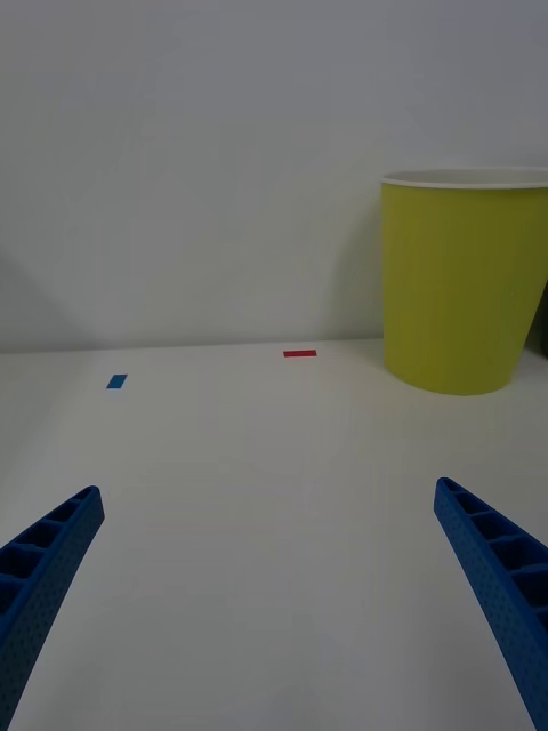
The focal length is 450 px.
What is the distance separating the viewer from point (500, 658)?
250 mm

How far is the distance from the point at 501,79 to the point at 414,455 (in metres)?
0.477

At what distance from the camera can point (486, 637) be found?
0.858 feet

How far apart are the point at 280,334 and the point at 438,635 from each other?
0.467 meters

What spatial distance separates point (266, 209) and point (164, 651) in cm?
50.3

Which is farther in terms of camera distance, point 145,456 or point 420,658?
point 145,456

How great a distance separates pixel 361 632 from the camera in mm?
267

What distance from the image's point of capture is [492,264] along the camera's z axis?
427mm

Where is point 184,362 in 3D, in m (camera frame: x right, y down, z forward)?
(-0.120, -0.007, 0.612)

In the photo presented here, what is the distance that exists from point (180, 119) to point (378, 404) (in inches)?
16.38

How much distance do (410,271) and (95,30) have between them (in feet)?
1.468

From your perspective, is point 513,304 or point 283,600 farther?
point 513,304

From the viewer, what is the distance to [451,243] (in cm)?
42.4

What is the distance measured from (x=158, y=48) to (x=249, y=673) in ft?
2.009

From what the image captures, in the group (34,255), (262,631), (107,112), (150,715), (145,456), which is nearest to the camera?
(150,715)

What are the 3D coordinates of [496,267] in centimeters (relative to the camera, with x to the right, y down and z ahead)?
(21.5, -9.6, 43.0)

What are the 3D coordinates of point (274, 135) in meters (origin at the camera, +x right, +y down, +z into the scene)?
(0.003, -0.289, 0.554)

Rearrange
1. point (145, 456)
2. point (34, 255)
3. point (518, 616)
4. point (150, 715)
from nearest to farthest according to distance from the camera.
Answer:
point (518, 616), point (150, 715), point (145, 456), point (34, 255)

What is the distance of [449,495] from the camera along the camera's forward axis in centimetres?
14.7

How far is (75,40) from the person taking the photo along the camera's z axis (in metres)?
0.508

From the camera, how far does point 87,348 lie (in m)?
0.664

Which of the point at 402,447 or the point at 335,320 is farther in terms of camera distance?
the point at 335,320

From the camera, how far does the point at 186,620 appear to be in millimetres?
274
